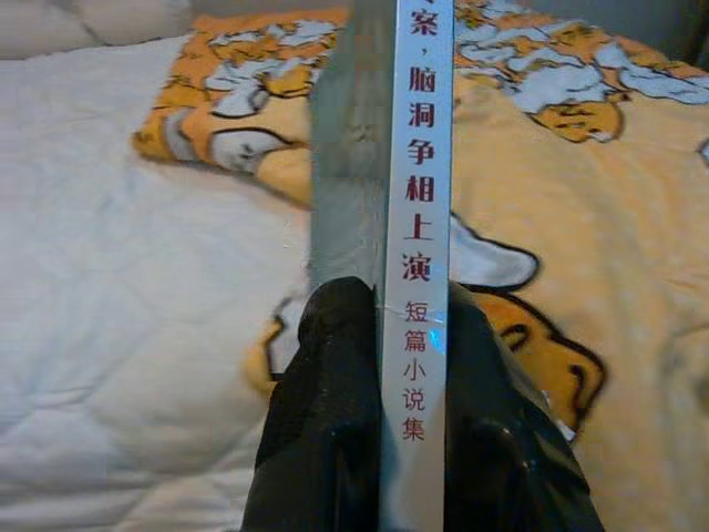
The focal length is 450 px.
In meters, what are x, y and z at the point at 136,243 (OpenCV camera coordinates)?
(-0.231, -0.024, 0.466)

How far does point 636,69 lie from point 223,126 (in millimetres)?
638

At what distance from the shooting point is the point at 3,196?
1.856ft

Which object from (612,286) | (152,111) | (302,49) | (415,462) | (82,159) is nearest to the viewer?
(415,462)

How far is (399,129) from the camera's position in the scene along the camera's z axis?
73 mm

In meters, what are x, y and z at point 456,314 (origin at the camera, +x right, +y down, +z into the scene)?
(0.017, 0.008, 0.077)

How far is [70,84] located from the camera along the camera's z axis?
2.984 ft

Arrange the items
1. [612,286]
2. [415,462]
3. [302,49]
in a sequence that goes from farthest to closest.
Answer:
[302,49], [612,286], [415,462]

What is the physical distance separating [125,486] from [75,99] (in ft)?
2.552

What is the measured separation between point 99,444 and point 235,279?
0.547 ft

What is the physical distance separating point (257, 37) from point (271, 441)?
115.7 cm

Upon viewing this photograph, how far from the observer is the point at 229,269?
1.384 feet

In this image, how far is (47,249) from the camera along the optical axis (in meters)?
0.470

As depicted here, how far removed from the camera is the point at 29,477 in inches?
13.57

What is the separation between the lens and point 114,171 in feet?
1.947

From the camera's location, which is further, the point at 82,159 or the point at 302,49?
the point at 302,49

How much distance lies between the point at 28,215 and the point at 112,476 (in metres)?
0.347

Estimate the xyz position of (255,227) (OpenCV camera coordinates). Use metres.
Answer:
(-0.108, -0.040, 0.467)

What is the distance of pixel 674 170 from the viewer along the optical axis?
471 mm

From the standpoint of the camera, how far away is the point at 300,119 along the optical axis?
50.1 cm

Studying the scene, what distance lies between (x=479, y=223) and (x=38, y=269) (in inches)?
16.80

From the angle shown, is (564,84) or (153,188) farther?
(564,84)

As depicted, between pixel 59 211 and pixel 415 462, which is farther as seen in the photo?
pixel 59 211
